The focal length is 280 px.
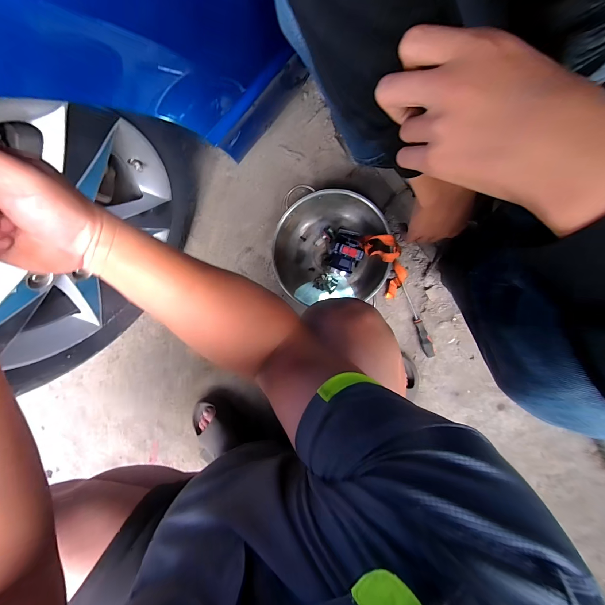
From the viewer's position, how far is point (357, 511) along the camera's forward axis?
0.180 m

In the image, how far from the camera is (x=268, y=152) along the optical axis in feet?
2.241

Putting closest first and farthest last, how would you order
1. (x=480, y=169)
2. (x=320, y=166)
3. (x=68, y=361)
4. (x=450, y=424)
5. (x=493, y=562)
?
(x=493, y=562), (x=480, y=169), (x=450, y=424), (x=68, y=361), (x=320, y=166)

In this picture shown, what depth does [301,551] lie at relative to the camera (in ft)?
0.618

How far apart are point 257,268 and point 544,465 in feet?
2.824

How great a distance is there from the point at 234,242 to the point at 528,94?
63.4 centimetres

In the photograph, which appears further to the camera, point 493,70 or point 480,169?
point 480,169

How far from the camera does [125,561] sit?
15.23 inches

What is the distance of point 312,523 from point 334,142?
70.5cm

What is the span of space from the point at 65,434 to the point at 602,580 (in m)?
1.534

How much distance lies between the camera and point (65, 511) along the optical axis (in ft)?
1.319

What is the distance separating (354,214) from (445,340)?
14.87 inches

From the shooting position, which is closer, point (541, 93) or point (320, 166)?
point (541, 93)

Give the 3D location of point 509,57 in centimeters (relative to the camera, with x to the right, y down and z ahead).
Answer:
(11.0, -13.0, 15.1)

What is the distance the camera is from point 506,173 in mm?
168

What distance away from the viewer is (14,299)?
1.356ft

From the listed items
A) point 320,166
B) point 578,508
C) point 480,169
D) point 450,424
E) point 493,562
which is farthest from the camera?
point 578,508

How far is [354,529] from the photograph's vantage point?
0.175 m

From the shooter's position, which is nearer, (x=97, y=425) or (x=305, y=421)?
(x=305, y=421)

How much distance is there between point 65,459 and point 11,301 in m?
0.657

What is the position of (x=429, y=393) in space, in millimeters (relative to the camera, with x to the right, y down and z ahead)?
(308, 219, 687)

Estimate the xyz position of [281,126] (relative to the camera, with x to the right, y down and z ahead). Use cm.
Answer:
(-5.0, -42.3, 68.3)

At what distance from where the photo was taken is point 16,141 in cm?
36.0
